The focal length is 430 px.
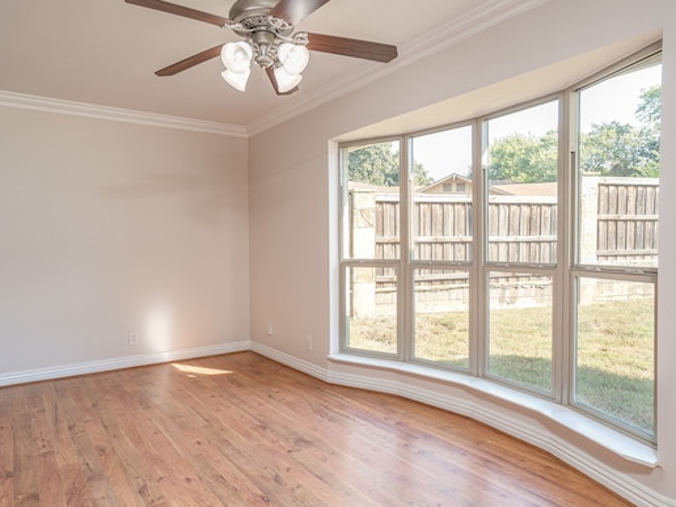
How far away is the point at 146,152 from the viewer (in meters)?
4.54

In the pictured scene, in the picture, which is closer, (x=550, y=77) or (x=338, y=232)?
(x=550, y=77)

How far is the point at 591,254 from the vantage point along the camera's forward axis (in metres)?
2.68

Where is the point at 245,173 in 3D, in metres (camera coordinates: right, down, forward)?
(-1.13, -0.97, 5.21)

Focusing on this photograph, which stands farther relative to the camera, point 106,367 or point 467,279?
point 106,367

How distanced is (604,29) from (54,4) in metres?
2.94

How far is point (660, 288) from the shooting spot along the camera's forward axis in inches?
81.7

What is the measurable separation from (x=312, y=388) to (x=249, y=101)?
9.13 ft

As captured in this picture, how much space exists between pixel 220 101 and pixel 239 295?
2.23 meters

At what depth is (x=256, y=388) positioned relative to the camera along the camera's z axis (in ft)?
12.7

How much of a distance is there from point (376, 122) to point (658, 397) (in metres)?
2.50

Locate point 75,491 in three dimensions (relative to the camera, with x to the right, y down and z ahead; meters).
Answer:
(-1.39, 1.26, 2.20)

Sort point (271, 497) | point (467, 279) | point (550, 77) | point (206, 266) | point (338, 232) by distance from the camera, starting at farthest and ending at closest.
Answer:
point (206, 266), point (338, 232), point (467, 279), point (550, 77), point (271, 497)

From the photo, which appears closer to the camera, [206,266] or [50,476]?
[50,476]

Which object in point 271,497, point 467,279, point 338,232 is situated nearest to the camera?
point 271,497

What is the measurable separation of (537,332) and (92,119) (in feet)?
14.4

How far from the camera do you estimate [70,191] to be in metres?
4.10

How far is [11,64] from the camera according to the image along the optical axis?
10.4ft

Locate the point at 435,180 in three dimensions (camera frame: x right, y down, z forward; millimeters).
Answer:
(793, -602, 3640)

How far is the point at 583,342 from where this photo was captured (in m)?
2.72

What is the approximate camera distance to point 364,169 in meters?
4.04

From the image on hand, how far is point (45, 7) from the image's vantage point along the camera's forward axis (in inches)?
95.4

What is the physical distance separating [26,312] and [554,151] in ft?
15.0
